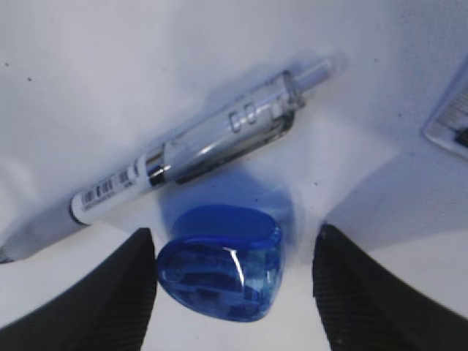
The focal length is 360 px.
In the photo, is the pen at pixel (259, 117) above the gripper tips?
Yes.
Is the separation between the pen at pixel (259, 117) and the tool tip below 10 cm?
Yes
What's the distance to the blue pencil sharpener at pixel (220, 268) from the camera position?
Along the camera's viewing axis, the blue pencil sharpener at pixel (220, 268) is 11 cm out.
